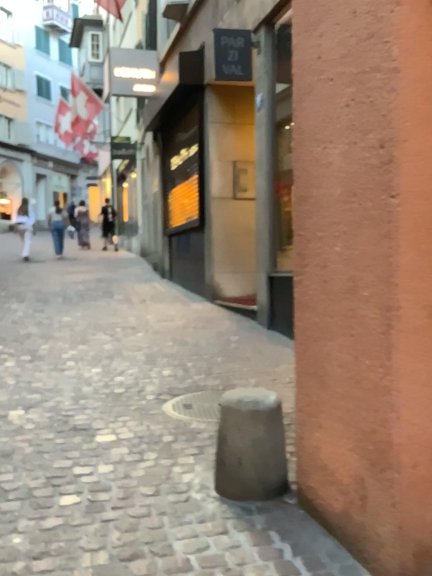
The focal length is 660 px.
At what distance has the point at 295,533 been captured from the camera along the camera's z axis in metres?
2.47

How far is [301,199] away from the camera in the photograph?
255 cm

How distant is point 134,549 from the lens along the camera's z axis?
2.37m

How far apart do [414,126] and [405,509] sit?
122 centimetres

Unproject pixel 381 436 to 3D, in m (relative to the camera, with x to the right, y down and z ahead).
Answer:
(0.53, 0.48, 2.10)

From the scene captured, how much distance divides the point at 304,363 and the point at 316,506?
1.78 ft

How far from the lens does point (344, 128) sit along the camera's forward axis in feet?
7.58

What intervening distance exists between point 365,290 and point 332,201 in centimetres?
40

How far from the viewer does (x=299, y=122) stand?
2.58 meters

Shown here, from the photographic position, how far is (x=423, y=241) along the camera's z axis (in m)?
2.05

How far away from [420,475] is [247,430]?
2.73ft

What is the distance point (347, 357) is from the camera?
2.34 metres

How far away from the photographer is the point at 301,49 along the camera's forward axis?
2501 mm

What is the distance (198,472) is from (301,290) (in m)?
1.10

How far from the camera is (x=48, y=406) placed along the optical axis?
4.15 m

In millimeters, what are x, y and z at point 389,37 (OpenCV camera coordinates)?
(533, -767, 1998)

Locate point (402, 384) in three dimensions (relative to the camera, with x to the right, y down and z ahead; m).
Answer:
(0.59, 0.31, 2.09)

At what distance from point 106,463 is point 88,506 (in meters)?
0.45
